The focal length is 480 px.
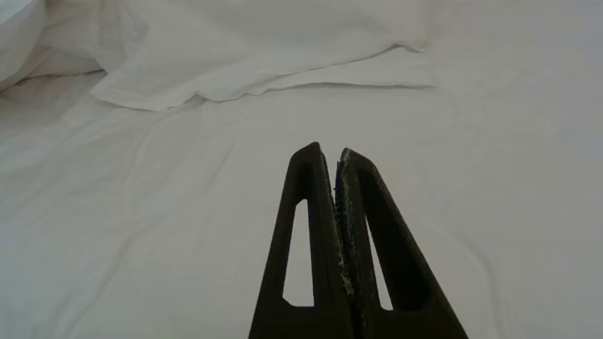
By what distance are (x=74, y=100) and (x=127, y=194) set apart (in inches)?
7.71

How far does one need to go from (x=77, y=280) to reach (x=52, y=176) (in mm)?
138

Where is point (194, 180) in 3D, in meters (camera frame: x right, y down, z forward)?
(-0.104, 0.011, 0.470)

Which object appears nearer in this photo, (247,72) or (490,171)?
(490,171)

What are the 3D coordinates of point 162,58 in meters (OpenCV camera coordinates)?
(-0.160, -0.127, 0.562)

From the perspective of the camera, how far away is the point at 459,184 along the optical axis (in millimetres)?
461

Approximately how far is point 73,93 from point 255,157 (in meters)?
0.266

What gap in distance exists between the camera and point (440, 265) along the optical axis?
1.286 feet

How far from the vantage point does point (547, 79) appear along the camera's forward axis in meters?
0.595

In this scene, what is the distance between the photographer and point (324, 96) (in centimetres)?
57.4

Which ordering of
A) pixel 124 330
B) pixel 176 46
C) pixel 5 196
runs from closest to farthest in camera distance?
pixel 124 330
pixel 5 196
pixel 176 46

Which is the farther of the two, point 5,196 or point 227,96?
point 227,96

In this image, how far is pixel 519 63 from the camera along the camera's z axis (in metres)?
0.625

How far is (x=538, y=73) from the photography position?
60.8cm

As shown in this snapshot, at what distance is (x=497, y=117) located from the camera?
1.776 ft

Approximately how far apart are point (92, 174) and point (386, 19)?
388 mm

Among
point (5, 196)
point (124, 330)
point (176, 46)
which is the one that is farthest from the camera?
point (176, 46)

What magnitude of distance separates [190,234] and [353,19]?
1.117 ft

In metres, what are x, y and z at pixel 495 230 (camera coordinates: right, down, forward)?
(0.167, 0.053, 0.418)

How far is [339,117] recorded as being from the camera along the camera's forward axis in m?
0.542

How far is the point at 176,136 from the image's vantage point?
0.525 metres

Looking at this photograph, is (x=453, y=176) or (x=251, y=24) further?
(x=251, y=24)
